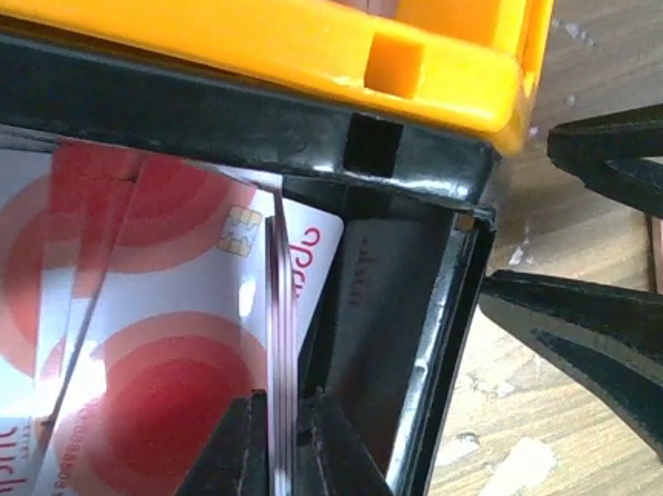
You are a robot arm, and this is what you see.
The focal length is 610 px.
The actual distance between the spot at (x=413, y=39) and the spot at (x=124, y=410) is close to 108 mm.
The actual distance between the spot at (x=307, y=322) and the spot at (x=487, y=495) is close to 92 mm.
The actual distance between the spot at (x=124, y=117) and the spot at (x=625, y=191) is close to 142 mm.
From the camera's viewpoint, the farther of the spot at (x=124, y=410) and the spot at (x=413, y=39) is the spot at (x=124, y=410).
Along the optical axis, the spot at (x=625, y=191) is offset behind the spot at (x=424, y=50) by 92 mm.
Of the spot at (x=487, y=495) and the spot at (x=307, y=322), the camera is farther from the spot at (x=487, y=495).
